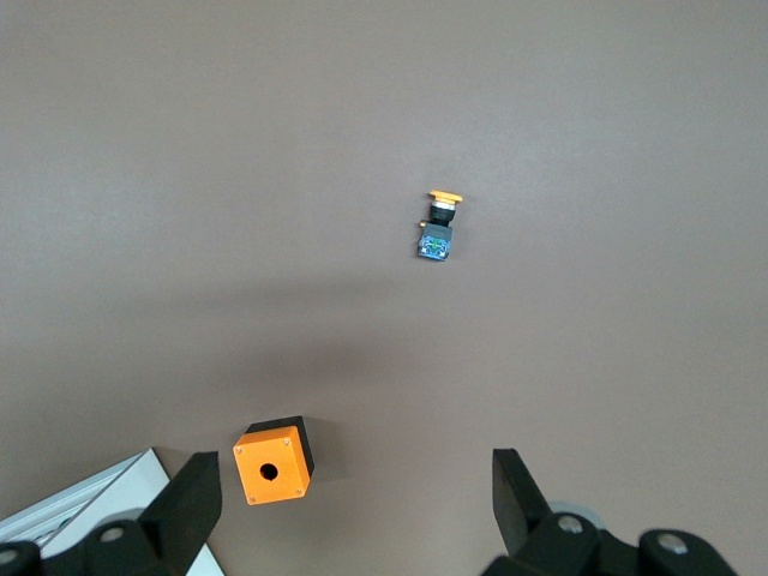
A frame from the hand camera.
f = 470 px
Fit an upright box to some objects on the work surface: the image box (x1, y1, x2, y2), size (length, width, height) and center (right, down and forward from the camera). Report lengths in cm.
1. orange and black box: [233, 416, 314, 505]; [8.5, 8.3, 6.3]; [-13.2, 21.1, 58.5] cm

